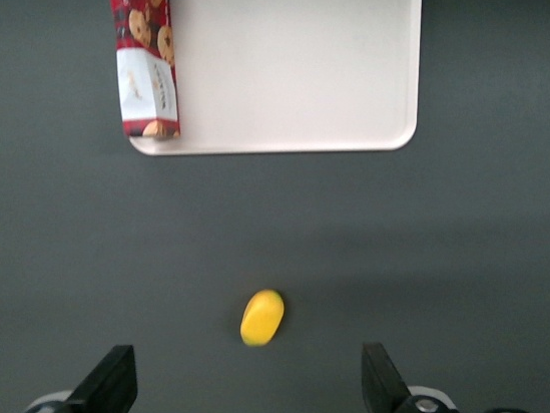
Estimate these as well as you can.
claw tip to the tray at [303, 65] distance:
416 mm
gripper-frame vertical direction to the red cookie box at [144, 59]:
up
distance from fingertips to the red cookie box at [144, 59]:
371 mm
